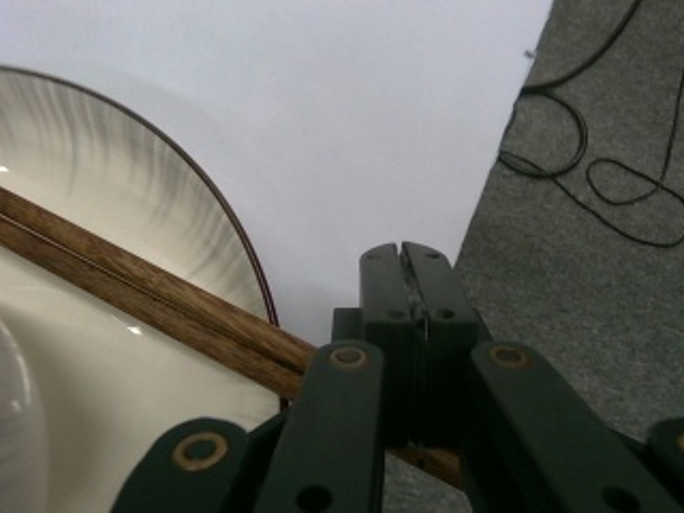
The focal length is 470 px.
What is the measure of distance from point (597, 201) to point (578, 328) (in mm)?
231

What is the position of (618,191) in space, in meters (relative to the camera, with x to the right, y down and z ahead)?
(0.502, -0.119, 0.819)

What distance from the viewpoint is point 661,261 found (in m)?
0.798

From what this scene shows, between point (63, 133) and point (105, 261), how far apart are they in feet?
0.208

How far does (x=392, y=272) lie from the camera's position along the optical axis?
0.313 ft

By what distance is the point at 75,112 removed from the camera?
133mm

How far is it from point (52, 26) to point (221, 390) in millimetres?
145

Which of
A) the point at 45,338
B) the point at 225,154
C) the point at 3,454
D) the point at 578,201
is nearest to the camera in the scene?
the point at 3,454

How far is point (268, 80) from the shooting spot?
0.167 meters

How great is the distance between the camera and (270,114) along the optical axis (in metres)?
0.165

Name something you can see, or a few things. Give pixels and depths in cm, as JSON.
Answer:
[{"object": "chopsticks", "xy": [122, 283], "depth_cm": 9.8}, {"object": "plate", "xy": [187, 214], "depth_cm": 13.3}]

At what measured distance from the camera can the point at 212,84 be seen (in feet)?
0.547

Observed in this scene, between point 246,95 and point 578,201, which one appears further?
point 578,201

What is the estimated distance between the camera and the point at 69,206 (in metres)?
0.142

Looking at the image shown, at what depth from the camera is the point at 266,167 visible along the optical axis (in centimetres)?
16.1

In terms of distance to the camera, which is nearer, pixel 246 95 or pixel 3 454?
pixel 3 454

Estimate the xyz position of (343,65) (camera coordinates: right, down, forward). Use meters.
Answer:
(0.001, -0.070, 0.169)

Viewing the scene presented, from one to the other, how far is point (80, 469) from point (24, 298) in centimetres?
5.1
